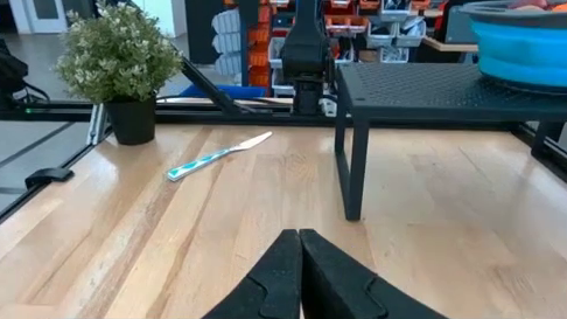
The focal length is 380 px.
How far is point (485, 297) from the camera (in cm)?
32.5
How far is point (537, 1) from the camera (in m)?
0.43
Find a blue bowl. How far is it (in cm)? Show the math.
Position in the image: (559, 50)
Endpoints: (543, 87), (549, 12)
Span in the image = √((549 − 543)² + (87 − 12)²) = 75 px
True span ≈ 7.4 cm
Distance from the camera = focal length × true span ÷ span in the image = 380 × 7.4 ÷ 75 = 37.5 cm
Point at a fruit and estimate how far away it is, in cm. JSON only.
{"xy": [531, 0], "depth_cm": 44.0}
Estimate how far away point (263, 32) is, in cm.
256.0
